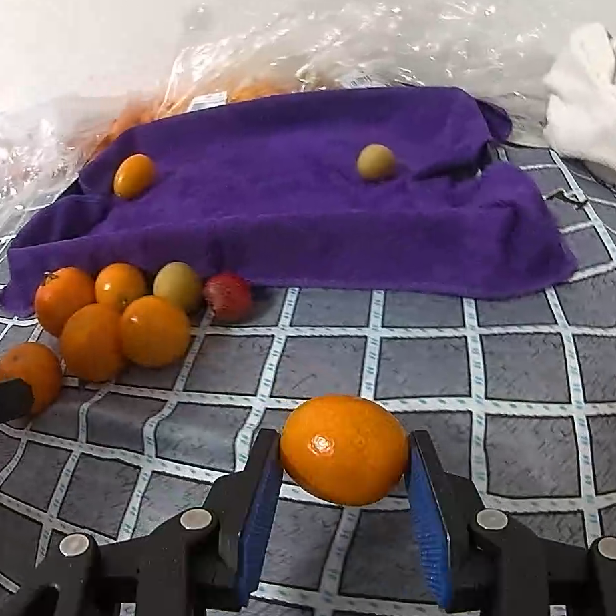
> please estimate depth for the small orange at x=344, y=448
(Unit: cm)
approx. 10.3 centimetres
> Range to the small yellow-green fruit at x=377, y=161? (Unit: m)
approx. 0.247 metres
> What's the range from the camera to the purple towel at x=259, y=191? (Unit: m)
approx. 0.267 metres
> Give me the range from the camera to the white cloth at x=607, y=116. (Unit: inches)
approx. 8.3 inches
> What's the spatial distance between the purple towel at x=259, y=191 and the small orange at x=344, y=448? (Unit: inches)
approx. 8.5 inches
